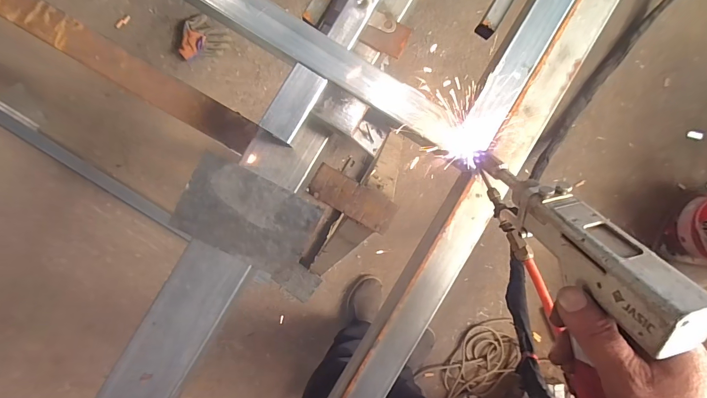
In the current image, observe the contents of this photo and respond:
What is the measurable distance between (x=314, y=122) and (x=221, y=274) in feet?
0.692

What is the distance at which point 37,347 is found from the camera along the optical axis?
112.2cm

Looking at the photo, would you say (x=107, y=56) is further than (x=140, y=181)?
No

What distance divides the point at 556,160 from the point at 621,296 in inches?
48.01

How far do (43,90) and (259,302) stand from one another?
984mm

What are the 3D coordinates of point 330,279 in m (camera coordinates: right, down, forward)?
(-0.079, 0.273, 1.216)

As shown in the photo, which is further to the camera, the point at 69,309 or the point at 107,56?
the point at 69,309

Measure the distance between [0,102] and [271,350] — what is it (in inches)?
46.09

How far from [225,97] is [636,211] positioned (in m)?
1.461

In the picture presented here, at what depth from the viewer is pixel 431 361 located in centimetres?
122.6

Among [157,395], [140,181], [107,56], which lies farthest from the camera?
[140,181]

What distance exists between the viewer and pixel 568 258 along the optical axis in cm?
25.9

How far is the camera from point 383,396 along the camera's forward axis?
0.401 meters

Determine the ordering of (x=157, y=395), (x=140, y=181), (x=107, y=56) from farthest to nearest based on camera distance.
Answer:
(x=140, y=181) → (x=107, y=56) → (x=157, y=395)

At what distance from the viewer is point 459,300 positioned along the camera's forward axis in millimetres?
1222

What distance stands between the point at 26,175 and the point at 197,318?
3.987 feet

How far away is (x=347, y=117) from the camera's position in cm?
39.5

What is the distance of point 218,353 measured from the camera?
46.81 inches

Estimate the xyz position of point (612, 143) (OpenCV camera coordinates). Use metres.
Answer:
(0.897, -0.192, 1.239)

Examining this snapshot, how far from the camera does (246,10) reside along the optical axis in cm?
38.5

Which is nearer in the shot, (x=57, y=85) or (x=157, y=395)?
(x=157, y=395)

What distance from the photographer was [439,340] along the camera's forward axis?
1.219 metres

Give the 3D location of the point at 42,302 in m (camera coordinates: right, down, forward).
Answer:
(-1.002, 0.332, 1.151)
